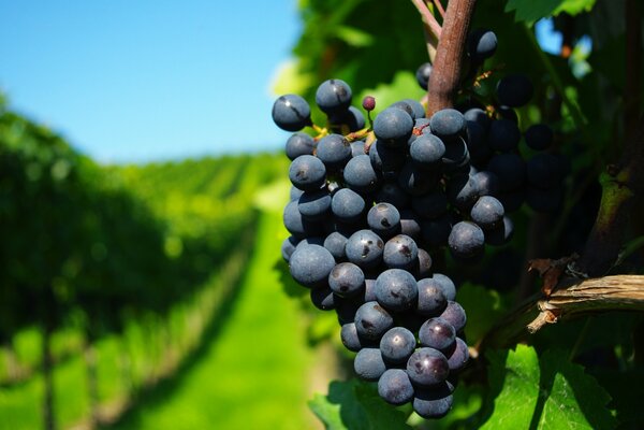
Which lies at the greater depth: pixel (351, 182) or pixel (610, 18)?
pixel (610, 18)

Compute the depth of the grape at (311, 266) in camera coordinates. Report lengths in millimetres.
362 millimeters

Range to pixel (637, 302) (millimetres)?
323 millimeters

How far is the grape at (311, 266) from pixel (489, 219) (millimetres)?
65 millimeters

In this picture, how far from the camera is pixel (489, 219) (millimetres)?
364 millimeters

